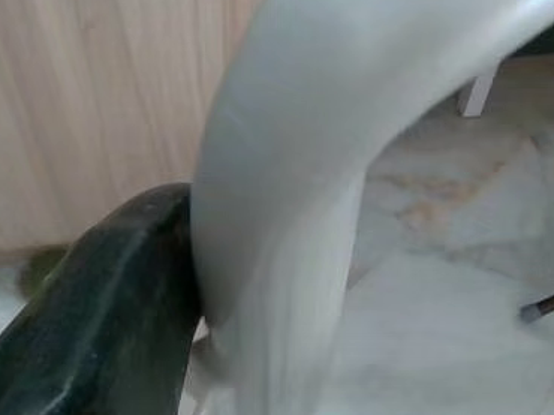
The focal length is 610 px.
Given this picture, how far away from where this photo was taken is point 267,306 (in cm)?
7.7

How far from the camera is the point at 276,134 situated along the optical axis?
62mm

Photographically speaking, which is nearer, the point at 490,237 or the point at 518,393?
the point at 518,393

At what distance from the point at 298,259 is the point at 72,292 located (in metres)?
0.025

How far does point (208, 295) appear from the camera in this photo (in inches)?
3.19

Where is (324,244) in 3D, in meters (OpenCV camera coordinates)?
(0.006, 0.004, 0.072)

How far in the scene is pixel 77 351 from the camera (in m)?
0.059

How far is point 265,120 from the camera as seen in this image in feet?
0.204

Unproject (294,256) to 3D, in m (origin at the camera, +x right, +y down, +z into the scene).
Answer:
(0.002, 0.006, 0.071)

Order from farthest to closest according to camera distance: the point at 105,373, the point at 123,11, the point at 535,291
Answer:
the point at 535,291 > the point at 123,11 > the point at 105,373

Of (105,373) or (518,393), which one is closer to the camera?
(105,373)

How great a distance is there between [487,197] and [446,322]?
0.280 m

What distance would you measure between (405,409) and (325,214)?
2.685 ft

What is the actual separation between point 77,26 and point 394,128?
24.25 inches

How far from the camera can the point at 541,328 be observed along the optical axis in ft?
2.948

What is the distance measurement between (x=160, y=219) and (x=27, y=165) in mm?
725

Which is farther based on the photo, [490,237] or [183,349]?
[490,237]

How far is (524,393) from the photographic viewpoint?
0.840 m

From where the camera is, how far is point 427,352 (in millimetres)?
869

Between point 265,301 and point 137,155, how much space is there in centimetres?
71.3

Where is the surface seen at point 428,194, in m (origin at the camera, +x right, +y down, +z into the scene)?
(0.270, -0.023, 1.066)

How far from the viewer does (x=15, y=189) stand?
2.531 ft

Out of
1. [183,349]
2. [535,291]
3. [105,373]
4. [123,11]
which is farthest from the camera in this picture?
[535,291]
